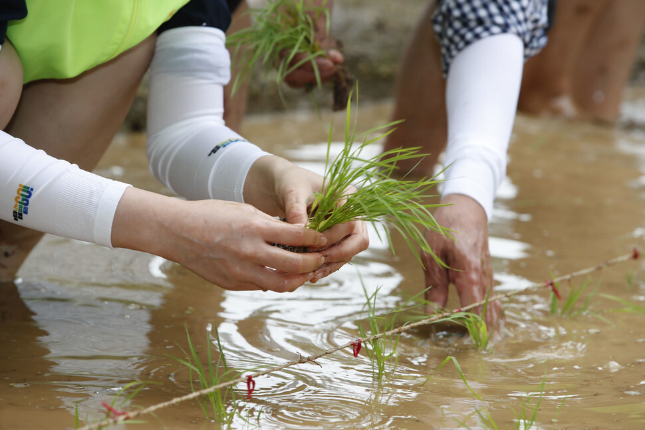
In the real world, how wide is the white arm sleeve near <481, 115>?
Just about 0.08 metres.
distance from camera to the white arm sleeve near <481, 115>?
It's about 1.24 metres away.
